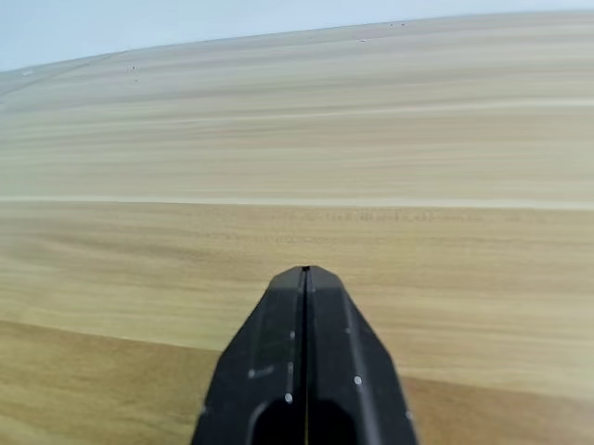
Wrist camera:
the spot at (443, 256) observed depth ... 12 cm
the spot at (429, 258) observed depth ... 12 cm
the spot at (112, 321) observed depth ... 12 cm
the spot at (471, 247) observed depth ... 12 cm
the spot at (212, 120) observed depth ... 26 cm
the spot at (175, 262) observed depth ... 14 cm
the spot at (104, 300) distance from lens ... 13 cm
